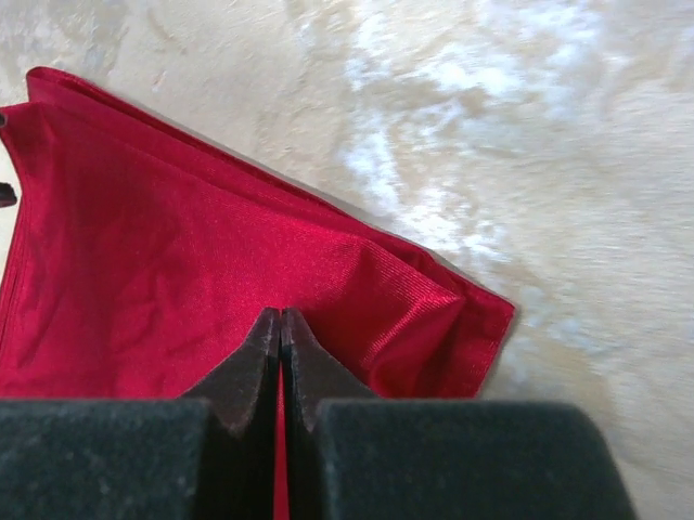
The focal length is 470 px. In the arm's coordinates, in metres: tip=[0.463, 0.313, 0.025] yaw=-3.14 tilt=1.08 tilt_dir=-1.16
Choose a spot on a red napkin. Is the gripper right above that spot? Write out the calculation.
Red napkin: at (169, 241)
Where the gripper would land: (294, 314)
Offset right in the picture ≈ -0.060 m
Offset up in the picture ≈ 0.028 m
Picture right, in the arm's axes = (cos(yaw), sin(yaw)) = (cos(-3.14), sin(-3.14)) = (-1.000, -0.002)
Picture up, in the arm's axes = (-sin(yaw), cos(yaw)) = (0.002, -1.000)
Move = offset right × picture right + offset up × picture up = -0.060 × (-1.000, -0.002) + 0.028 × (0.002, -1.000) = (0.060, -0.028) m
New position = tip + move = (0.463, 0.313) + (0.060, -0.028) = (0.523, 0.285) m
Length of the move = √(0.060² + (-0.028)²) = 0.066 m
Lined up (within 0.02 m)? 0.066 ≥ 0.02, so no
